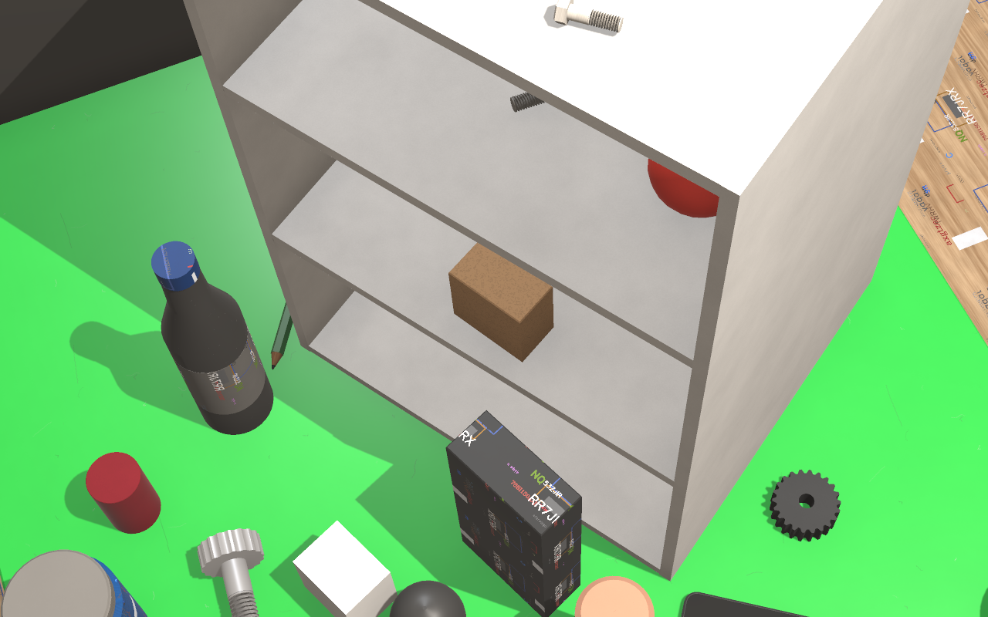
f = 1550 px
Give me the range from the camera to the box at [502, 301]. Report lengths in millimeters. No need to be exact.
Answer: Close to 1014 mm.
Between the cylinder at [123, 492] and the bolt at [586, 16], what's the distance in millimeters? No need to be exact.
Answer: roughly 598 mm
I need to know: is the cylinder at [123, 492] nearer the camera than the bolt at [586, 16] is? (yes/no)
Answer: no
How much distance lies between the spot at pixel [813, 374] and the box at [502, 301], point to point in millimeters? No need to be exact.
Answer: About 352 mm, straight-line.
